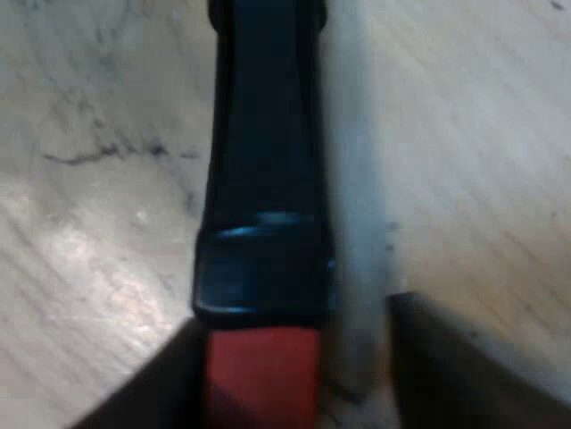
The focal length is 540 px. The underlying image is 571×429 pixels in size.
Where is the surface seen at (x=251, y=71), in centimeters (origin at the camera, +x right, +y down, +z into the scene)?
(-0.9, -3.1, 11.2)

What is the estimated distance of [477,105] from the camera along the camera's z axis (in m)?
0.13

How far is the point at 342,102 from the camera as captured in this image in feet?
0.45

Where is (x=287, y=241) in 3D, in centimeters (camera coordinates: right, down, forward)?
(-0.1, 0.3, 10.0)

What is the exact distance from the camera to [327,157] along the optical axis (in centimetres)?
13.5

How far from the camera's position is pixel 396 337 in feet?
0.39

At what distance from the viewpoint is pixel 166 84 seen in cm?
14.0

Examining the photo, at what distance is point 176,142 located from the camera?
0.14m

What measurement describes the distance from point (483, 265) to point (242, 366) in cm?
6.2

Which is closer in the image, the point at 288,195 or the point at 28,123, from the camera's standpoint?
the point at 288,195

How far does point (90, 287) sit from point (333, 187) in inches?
2.54

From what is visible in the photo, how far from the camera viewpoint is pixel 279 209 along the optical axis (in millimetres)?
102

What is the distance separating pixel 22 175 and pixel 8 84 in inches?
0.98

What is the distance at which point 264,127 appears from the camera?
0.356 ft

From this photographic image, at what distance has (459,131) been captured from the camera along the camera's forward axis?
133 millimetres

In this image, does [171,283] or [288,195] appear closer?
[288,195]

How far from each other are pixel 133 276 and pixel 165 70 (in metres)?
0.05

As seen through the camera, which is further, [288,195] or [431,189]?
[431,189]

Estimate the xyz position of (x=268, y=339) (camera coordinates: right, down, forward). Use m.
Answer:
(-0.005, 0.022, 0.103)

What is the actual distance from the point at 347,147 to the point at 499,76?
0.04m

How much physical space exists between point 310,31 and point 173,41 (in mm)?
44
